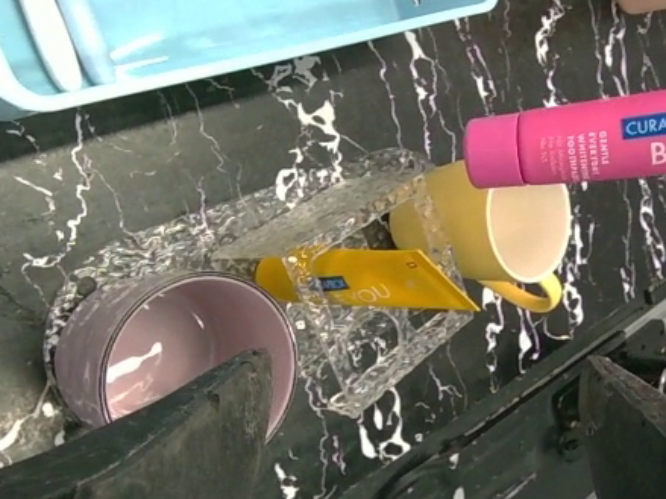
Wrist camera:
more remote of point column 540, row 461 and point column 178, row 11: Point column 540, row 461.
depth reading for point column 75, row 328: 12.4 inches.
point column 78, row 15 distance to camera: 13.7 inches.
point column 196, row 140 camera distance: 15.2 inches.
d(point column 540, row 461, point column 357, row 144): 12.8 inches.
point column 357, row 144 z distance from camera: 17.7 inches.
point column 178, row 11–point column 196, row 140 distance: 2.7 inches.
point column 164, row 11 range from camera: 14.8 inches.
